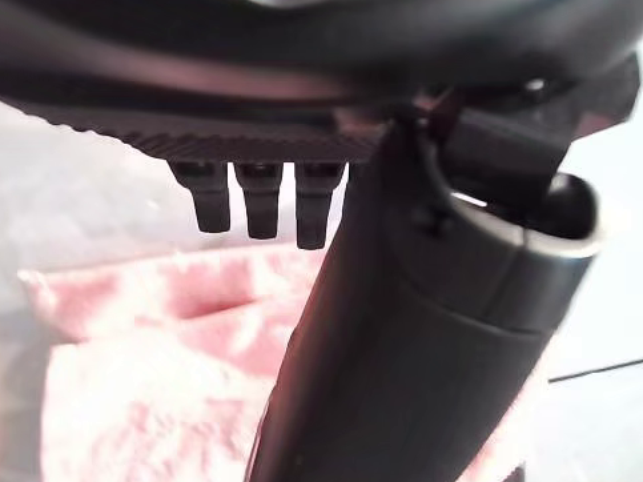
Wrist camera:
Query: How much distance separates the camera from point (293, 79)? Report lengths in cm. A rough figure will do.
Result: It's 5cm away.
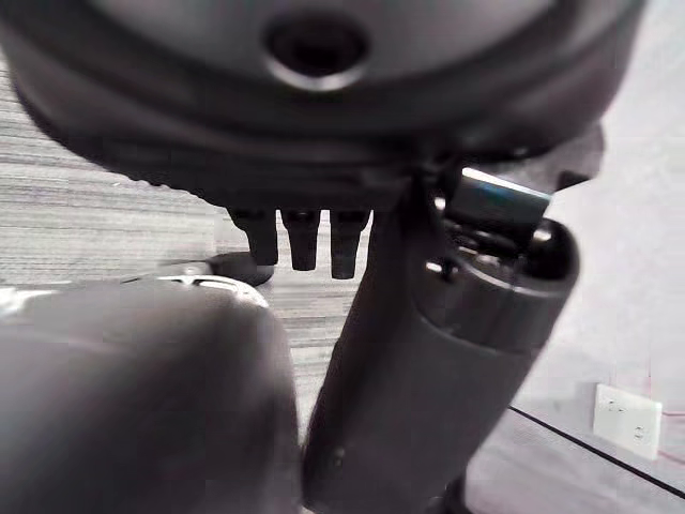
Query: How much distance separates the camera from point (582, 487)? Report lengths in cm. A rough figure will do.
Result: It's 56cm away.
